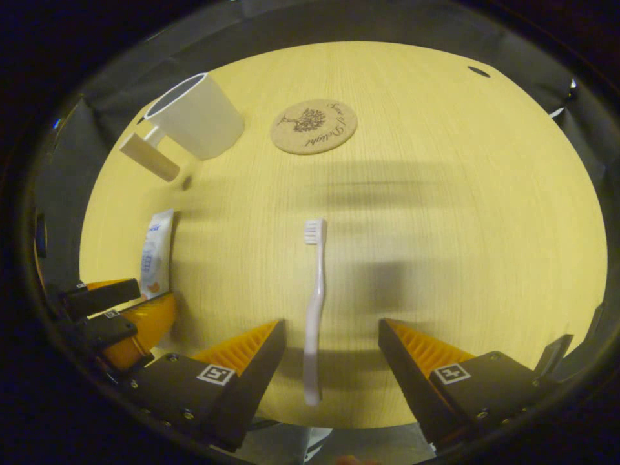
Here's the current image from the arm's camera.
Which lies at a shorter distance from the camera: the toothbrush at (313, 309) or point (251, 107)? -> the toothbrush at (313, 309)
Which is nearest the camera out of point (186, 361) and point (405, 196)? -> point (186, 361)
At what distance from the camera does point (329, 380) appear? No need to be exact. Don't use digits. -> thirteen centimetres
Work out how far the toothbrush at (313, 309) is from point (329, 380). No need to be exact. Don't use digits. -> seven centimetres
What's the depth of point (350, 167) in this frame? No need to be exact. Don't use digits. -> seventeen centimetres
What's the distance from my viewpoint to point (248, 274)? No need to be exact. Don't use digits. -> sixteen centimetres
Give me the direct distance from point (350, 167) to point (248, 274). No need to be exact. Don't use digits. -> thirteen centimetres
